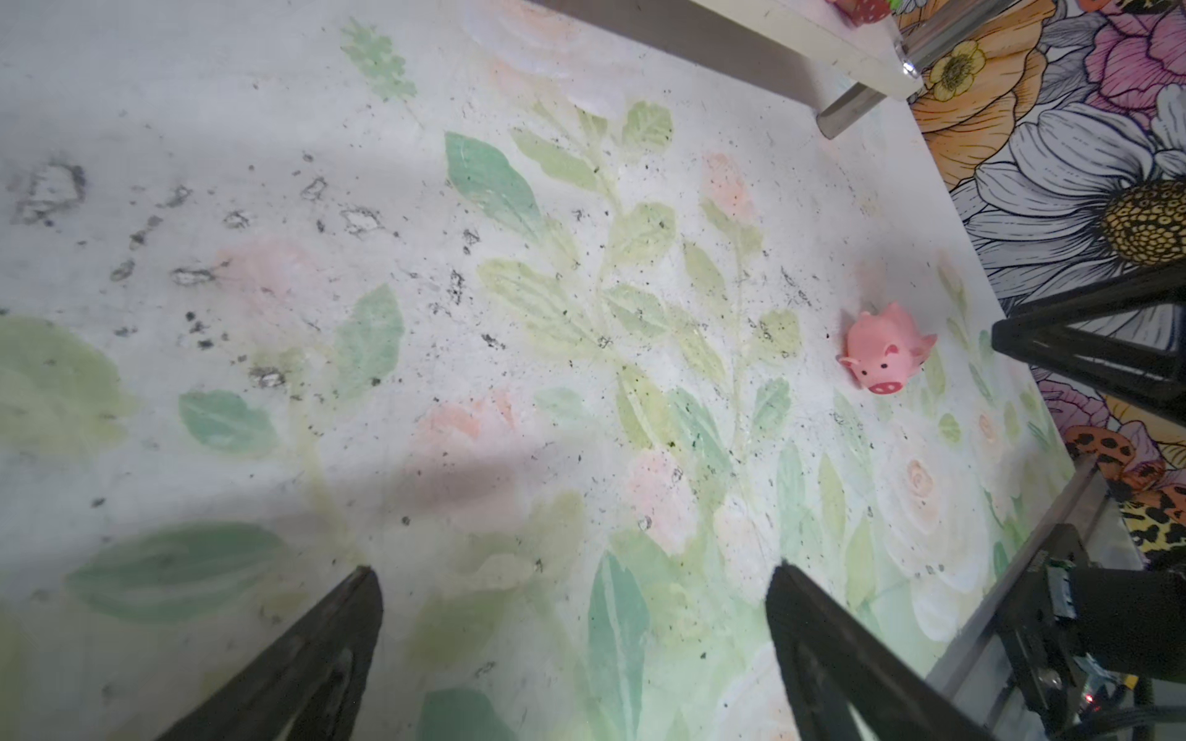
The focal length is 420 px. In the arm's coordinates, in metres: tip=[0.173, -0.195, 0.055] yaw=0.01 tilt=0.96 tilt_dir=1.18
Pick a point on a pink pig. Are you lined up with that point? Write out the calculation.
Pink pig: at (887, 348)
Going straight down, the gripper lands at: (502, 582)
Gap right in the image: about 0.223 m
Gap up in the image: about 0.108 m
Image right, in the arm's axes = (cos(yaw), sin(yaw)) = (cos(0.01), sin(0.01)) = (1.000, 0.010)
Image up, in the arm's axes = (-sin(yaw), cos(yaw)) = (-0.010, 1.000)
Move = gap right * image right + gap up * image up = 0.223 * (1.000, 0.010) + 0.108 * (-0.010, 1.000) = (0.222, 0.110) m
Goal = tip + move = (0.173, -0.195) + (0.222, 0.110) = (0.395, -0.085) m
Distance to move = sqrt(0.222^2 + 0.110^2) = 0.248 m
Lined up (within 0.02 m)? 0.248 >= 0.02, so no
